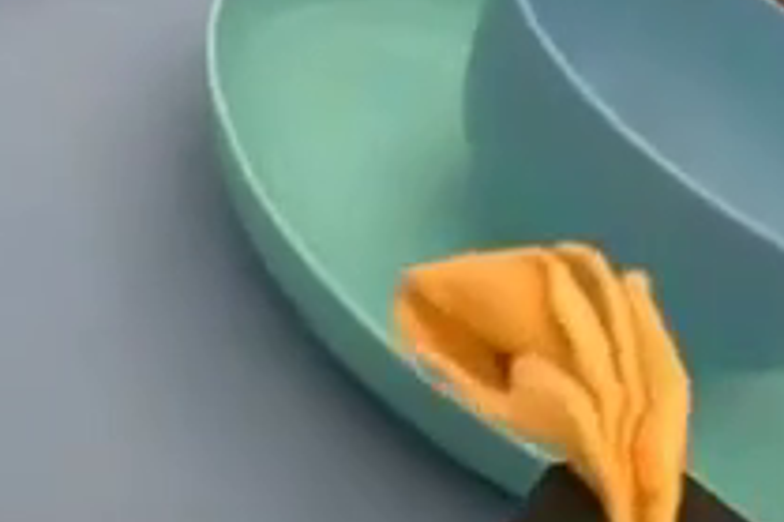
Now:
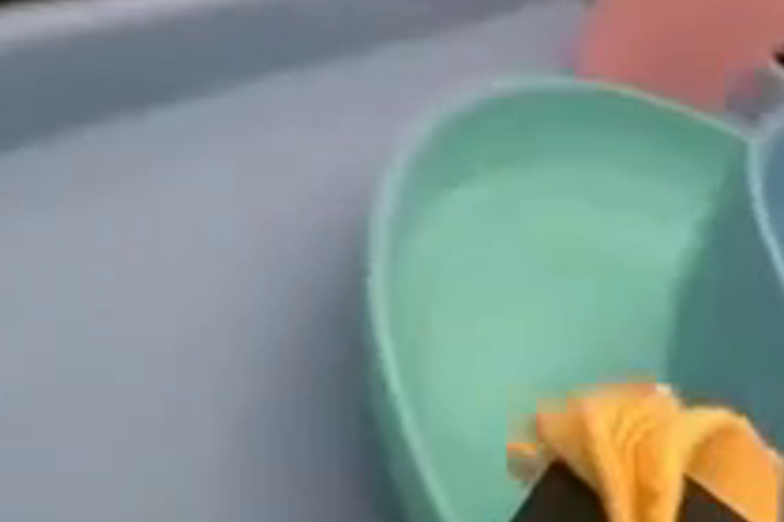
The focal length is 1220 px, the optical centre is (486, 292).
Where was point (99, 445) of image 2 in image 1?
out of view
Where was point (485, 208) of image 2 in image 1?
[318, 34]
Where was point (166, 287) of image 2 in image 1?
[33, 84]
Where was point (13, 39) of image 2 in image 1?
out of view
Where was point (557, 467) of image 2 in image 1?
on the gripper
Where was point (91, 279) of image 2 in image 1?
out of view
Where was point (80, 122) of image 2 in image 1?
out of view
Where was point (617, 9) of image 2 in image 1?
out of view
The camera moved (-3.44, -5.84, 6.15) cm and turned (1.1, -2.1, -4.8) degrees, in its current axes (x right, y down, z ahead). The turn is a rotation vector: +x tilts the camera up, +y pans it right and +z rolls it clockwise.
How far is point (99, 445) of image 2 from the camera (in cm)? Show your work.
Same point in image 1: out of view, so can't triangulate
Depth ≈ 23.3 cm
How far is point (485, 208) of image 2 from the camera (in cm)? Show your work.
Same point in image 1: (318, 34)
Lens distortion: small
With the camera's turn undone = (318, 34) rotated by (-1.1, 2.1, 4.8) degrees = (385, 48)
Parallax in y = 48 - 208 = -160 px
Pixels from centre = 48 - 292 = -244 px
Depth = (focal length · move down - pixels from centre · move ahead) / parallax = (1220 · (-5.84) - (-244) · 6.15) / (-160) = (-7124.8 - (-1500.6)) / (-160) = -5624.2 / (-160) = 35.2 cm
